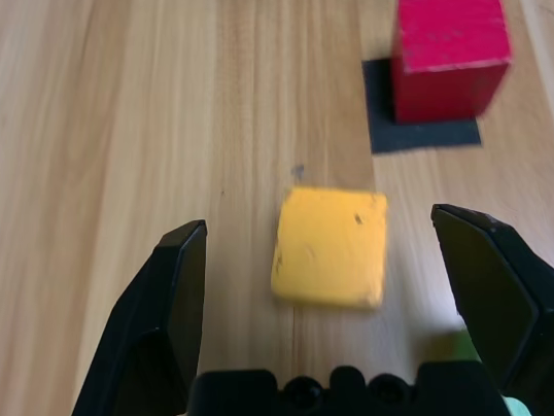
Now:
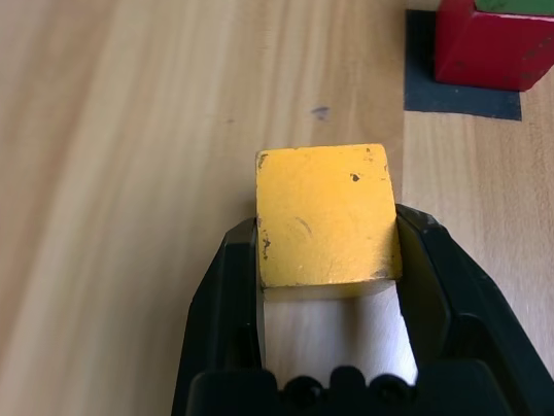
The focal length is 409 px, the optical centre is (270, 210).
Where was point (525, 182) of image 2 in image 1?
[492, 203]
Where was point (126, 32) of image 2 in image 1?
[127, 130]
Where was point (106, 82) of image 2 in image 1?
[117, 177]
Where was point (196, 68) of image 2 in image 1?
[188, 151]
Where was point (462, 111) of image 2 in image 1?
[426, 146]
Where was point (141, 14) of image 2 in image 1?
[137, 112]
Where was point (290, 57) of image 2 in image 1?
[266, 125]
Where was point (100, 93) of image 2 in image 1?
[113, 187]
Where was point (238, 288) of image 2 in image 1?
on the gripper
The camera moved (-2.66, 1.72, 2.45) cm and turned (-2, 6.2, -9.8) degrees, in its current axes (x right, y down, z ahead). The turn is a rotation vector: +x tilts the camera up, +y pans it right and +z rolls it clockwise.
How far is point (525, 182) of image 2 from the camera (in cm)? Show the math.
Same point in image 1: (492, 203)
Lens distortion: small
Corrected for the turn = (492, 203) rotated by (2, -6.2, 9.8) degrees = (437, 222)
Parallax in x = 437 - 525 = -88 px
Pixels from centre = 437 - 270 = 167 px
Depth = (focal length * move right - pixels from centre * move ahead) / parallax = (409 * (-2.66) - 167 * 2.45) / (-88) = (-1087.94 - 409.15) / (-88) = -1497.09 / (-88) = 17.0 cm
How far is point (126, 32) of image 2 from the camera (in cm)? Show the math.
Same point in image 1: (127, 130)
Lens distortion: small
Corrected for the turn = (127, 130) rotated by (2, -6.2, 9.8) degrees = (92, 83)
Parallax in y = 83 - 32 = 51 px
Pixels from centre = 83 - 210 = -127 px
Depth = (focal length * move down - pixels from centre * move ahead) / parallax = (409 * 1.72 - (-127) * 2.45) / 51 = (703.48 - (-311.15)) / 51 = 1014.63 / 51 = 19.9 cm
